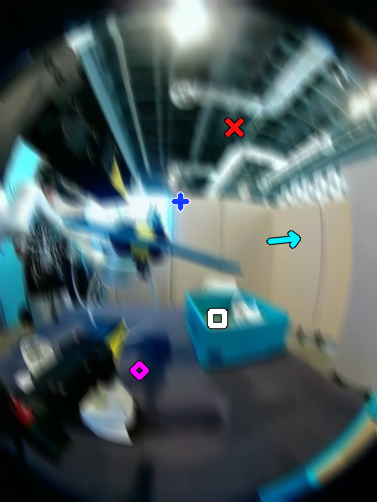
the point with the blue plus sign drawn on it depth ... 2.08 m
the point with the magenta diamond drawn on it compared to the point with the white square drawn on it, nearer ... The point with the magenta diamond drawn on it
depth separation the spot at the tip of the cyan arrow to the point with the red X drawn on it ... 1.33 m
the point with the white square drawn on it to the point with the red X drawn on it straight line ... 4.63 m
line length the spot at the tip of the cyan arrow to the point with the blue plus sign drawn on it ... 1.64 m
